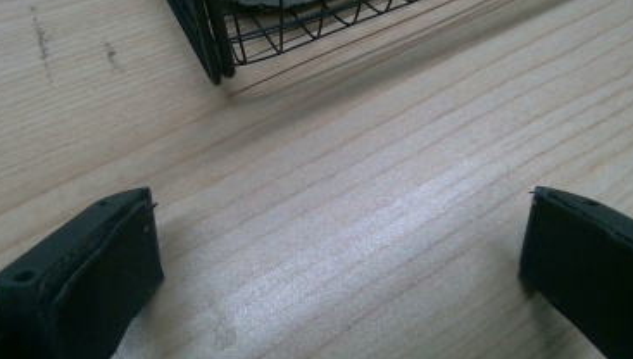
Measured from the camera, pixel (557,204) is 7.7 cm away.
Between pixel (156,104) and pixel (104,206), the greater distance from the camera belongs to pixel (156,104).
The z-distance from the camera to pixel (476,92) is 12.7 cm.
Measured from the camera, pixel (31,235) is 9.8 cm away.
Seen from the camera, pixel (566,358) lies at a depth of 9.1 cm.
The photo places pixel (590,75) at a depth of 13.2 cm.
